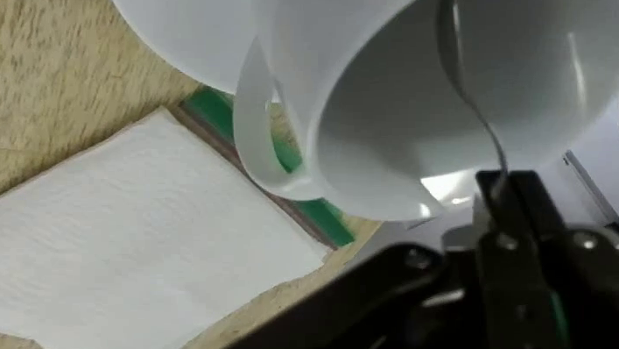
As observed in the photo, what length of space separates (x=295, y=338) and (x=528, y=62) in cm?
12.2

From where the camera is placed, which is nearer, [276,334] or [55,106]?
[276,334]

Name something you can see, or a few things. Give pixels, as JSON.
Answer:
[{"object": "silver spoon", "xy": [451, 41]}]

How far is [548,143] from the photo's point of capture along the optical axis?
0.591 ft

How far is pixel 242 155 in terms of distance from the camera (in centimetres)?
22.2

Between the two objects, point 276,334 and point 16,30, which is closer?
point 276,334

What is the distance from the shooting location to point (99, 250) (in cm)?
33.0

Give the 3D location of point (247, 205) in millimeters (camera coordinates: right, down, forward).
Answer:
(-31, 16, 337)

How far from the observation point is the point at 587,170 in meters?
1.122

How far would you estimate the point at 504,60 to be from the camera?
0.189 meters

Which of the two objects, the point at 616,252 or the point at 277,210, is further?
the point at 277,210

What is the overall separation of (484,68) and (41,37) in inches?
6.13

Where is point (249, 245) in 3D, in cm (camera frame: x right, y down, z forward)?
(-3.2, 3.9, 36.5)

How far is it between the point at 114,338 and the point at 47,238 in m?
0.107

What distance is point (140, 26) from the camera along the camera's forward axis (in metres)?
0.227

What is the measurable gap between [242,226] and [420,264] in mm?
241

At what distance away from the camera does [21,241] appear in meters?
0.307

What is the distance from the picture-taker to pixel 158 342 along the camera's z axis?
1.362 feet
